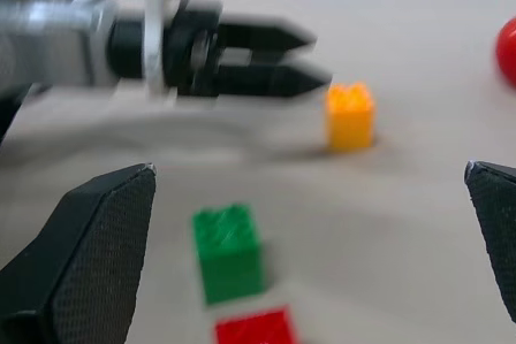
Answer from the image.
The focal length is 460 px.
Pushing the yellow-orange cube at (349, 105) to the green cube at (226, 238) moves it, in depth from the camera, closer
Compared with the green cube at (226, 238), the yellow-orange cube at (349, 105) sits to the right in the photo.
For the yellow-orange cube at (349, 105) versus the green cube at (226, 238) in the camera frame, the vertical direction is up.
